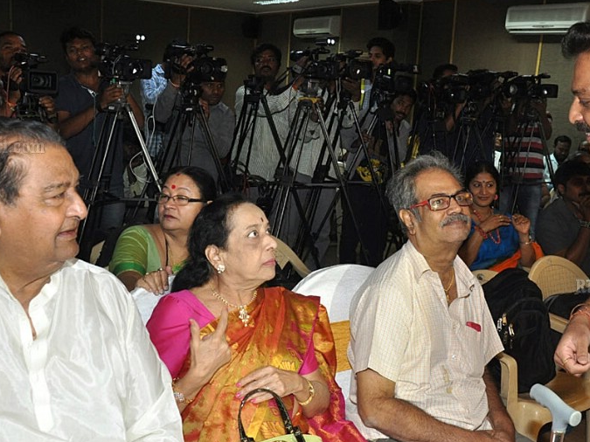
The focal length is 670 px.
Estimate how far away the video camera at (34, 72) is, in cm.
301.0
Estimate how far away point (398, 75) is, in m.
4.586
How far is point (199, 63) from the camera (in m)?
3.842
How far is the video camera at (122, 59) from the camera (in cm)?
330.5
